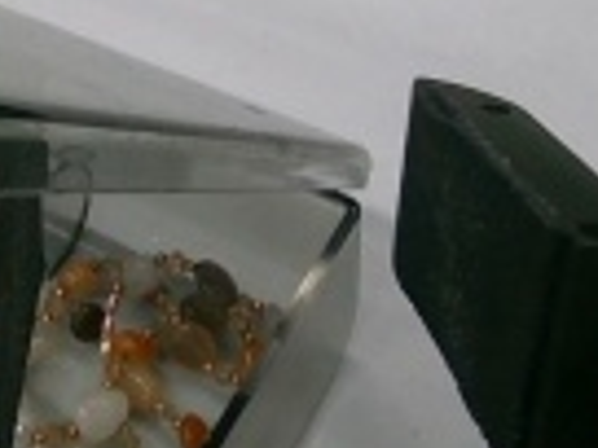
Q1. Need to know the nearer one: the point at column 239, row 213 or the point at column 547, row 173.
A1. The point at column 547, row 173

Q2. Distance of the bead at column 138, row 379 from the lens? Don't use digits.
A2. Eighteen centimetres

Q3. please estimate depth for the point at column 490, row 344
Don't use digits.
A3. Nine centimetres

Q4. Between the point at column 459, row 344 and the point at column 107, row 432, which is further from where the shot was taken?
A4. The point at column 107, row 432

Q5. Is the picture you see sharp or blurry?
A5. The picture is rather blurry and low in resolution, with soft edges and little fine detail.

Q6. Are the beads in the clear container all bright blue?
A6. No, the beads are a mix of orange, brown, grey and whitish colours.

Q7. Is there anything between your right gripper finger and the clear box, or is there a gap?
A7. There is a gap, with only the pale surface visible between my right finger and the box.

